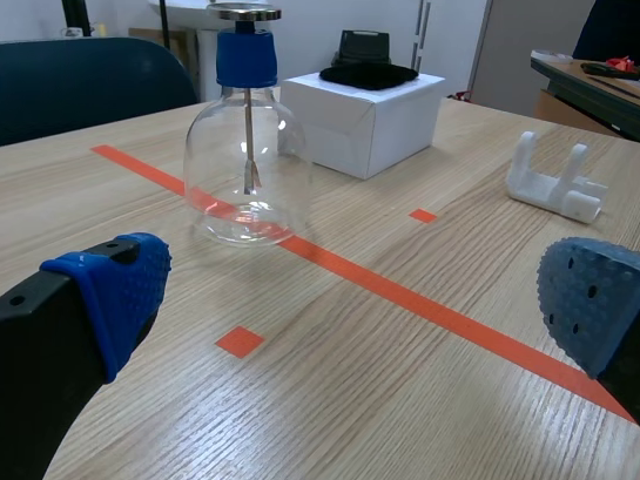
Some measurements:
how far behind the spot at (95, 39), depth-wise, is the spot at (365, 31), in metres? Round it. 1.99
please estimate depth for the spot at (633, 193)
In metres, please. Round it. 0.49
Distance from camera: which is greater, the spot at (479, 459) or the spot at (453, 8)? spot at (453, 8)
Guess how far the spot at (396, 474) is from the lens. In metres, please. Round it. 0.19
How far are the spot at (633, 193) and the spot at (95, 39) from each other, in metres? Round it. 0.69
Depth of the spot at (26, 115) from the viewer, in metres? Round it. 0.56
